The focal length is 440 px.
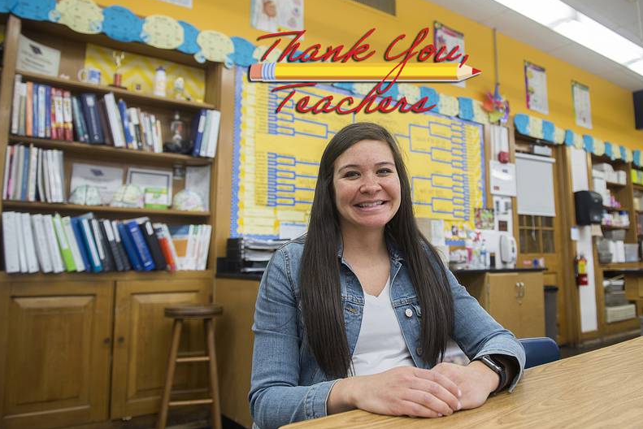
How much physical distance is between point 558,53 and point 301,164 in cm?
427

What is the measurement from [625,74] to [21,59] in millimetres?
7380

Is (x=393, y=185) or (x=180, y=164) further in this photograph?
(x=180, y=164)

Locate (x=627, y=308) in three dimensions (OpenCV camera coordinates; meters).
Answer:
(4.27, 1.31, 6.20)

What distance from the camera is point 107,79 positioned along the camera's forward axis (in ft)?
10.2

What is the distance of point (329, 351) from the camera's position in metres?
1.08

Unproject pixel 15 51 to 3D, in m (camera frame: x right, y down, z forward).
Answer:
(-1.80, -0.96, 2.60)

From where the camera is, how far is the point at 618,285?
610cm

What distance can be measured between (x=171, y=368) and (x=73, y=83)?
1853 mm

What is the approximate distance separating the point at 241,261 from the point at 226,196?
0.57m

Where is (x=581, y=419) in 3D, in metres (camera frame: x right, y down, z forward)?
(0.41, 0.33, 0.71)

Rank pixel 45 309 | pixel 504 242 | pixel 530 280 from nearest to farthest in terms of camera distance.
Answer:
pixel 45 309, pixel 530 280, pixel 504 242

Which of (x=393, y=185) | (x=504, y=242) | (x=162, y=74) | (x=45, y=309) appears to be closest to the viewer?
(x=393, y=185)

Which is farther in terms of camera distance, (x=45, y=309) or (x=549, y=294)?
(x=549, y=294)

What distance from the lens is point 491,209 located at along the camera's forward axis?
4791 millimetres

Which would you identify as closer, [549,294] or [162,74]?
[162,74]

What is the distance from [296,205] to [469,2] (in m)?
2.99

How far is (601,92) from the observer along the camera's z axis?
21.5ft

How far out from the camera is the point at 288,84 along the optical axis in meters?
3.54

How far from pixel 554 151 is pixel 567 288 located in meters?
1.74

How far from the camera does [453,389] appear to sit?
79 cm

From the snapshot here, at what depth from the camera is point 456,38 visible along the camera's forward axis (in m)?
4.80

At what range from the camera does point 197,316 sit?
2.58 metres
